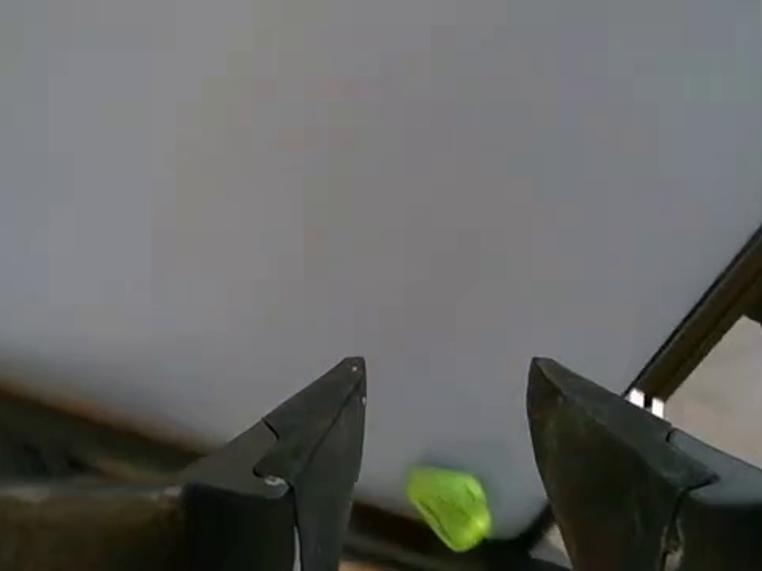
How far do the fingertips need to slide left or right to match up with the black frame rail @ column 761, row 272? 14.2 cm to the right
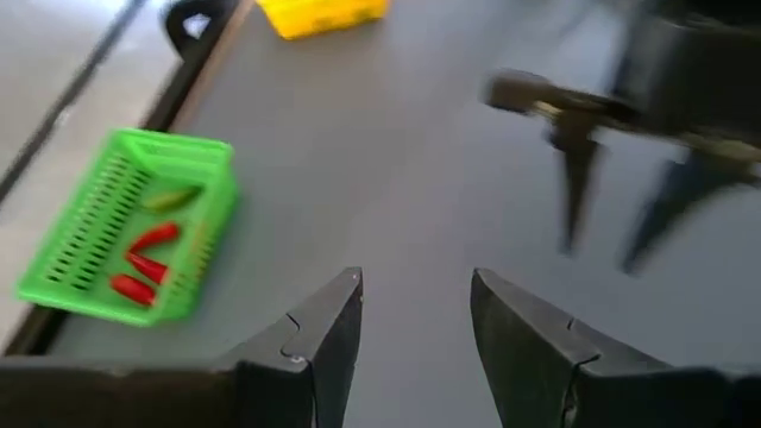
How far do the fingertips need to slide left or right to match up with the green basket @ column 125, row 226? 25.0 cm to the left
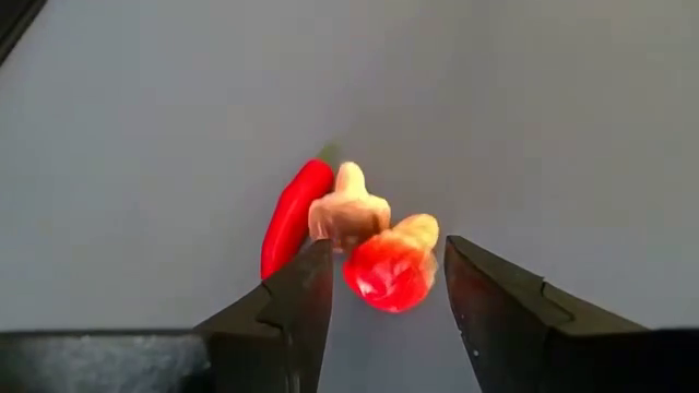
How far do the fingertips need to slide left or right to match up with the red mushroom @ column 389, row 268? 0.1 cm to the right
